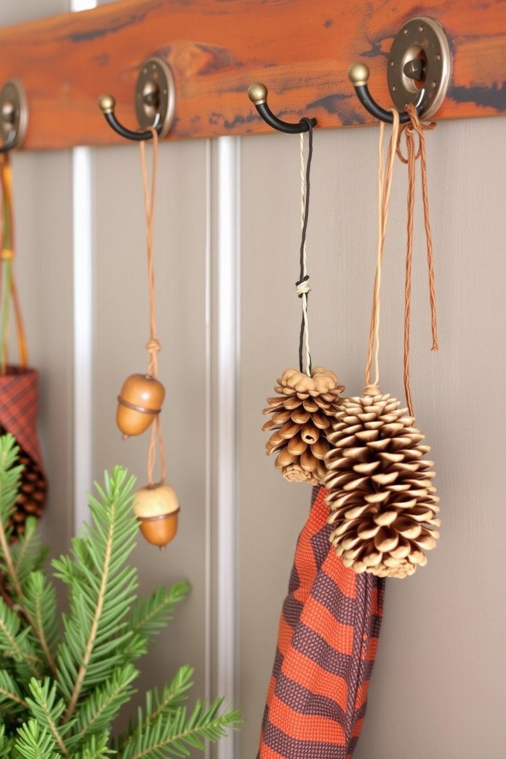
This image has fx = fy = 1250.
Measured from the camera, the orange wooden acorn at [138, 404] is 25 inches away.
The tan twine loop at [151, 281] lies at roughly 26 inches from the camera.
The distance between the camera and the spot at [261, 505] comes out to 25 inches.
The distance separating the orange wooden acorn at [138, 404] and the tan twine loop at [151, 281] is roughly 3 inches.
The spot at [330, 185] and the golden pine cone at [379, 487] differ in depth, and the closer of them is the golden pine cone at [379, 487].
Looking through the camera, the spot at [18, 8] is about 29 inches away.
